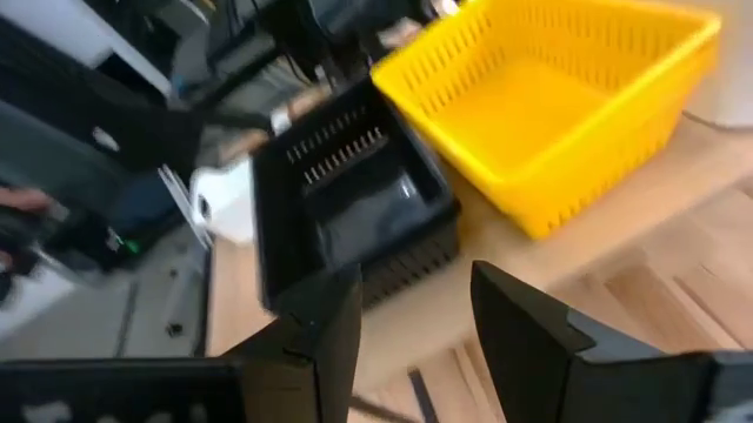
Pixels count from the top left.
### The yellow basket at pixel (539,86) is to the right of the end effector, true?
Yes

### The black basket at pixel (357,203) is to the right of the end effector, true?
No

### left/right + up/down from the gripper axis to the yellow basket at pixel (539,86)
Right: 3.7 inches, up: 1.8 inches

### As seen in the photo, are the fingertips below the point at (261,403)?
No

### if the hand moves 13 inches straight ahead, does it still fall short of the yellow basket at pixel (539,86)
No

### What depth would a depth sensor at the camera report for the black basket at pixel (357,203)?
11.2 inches

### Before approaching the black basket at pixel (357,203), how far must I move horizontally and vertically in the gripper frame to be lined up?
Left: 1.2 inches, down: 1.5 inches

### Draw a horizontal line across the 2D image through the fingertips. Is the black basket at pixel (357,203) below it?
No

